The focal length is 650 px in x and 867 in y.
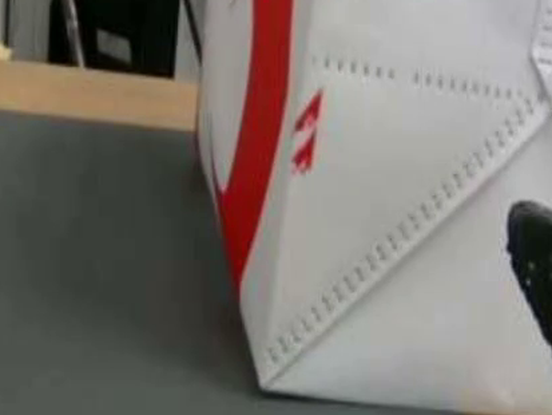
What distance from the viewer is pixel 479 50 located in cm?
23.3

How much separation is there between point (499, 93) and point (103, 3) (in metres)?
2.627

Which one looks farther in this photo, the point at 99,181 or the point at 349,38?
the point at 99,181

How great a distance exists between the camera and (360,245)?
23.9 centimetres

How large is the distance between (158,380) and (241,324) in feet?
0.186

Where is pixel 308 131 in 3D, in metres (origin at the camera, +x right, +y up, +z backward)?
(0.010, 0.020, -0.227)

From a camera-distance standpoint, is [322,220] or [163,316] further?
[163,316]

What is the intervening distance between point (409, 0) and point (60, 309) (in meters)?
0.168

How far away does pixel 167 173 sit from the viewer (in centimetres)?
46.8

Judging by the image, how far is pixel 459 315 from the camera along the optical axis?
0.823ft

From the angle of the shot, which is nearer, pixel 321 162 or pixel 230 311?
pixel 321 162

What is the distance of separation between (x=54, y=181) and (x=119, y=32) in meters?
2.360

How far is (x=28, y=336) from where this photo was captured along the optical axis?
0.810 feet

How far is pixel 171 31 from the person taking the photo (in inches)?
87.91

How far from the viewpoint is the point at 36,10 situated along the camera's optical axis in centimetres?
228.4

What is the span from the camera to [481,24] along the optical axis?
0.231m

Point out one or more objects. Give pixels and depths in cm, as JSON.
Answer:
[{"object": "bag", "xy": [497, 63], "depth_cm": 23.5}]

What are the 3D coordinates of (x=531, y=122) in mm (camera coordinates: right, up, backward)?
(88, 23, -241)
